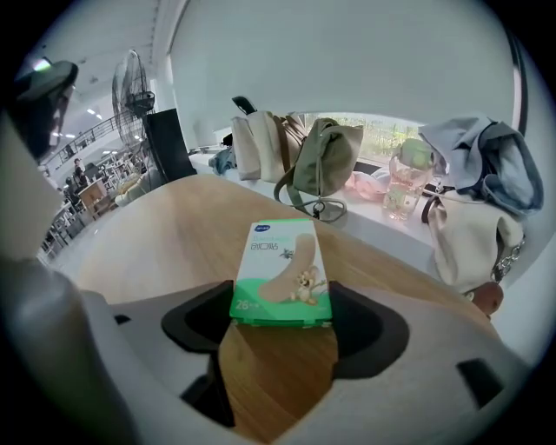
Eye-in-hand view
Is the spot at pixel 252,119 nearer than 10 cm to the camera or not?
no

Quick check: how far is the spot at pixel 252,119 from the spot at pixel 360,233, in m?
0.443 m

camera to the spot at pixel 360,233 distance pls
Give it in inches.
11.8 in

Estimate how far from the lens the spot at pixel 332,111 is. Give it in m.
0.394 m

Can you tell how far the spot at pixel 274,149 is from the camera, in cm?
38.9 cm

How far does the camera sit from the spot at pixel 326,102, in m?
0.386 m

